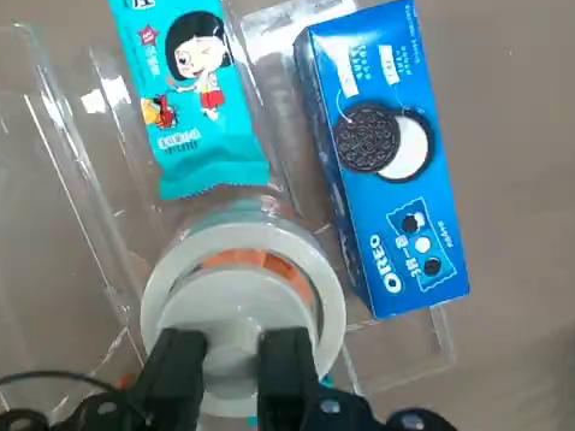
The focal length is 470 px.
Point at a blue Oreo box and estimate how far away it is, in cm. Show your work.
Position in the image: (361, 62)
Edge pixels: (349, 15), (422, 307)
Apparent size = sqrt((422 - 349)^2 + (307 - 15)^2) = 301 px
True size: about 17.2 cm
Depth = focal length * true size / apparent size = 470 * 17.2 / 301 = 26.9 cm
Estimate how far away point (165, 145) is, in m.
0.21
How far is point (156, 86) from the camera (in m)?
0.20
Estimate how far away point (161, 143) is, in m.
0.21
